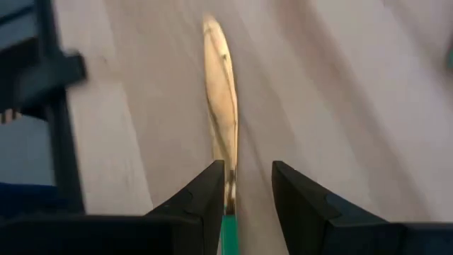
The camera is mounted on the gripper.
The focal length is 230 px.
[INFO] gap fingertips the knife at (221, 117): 4.0 cm
